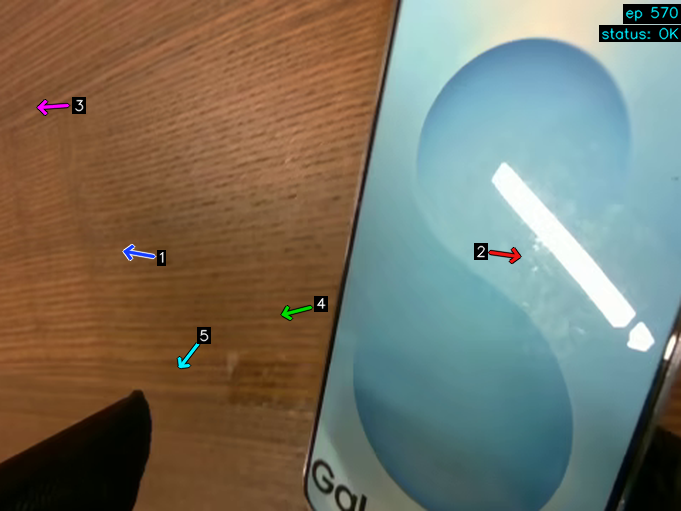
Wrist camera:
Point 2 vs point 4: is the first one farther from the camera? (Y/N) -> N
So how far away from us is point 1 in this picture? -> Close to 16.4 centimeters.
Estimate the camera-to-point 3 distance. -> Maybe 18.1 centimeters.
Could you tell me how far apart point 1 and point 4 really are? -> approx 6.8 centimeters
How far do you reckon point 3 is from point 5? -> It comes to 11.4 centimeters.
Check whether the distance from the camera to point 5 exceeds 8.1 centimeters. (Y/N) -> Y
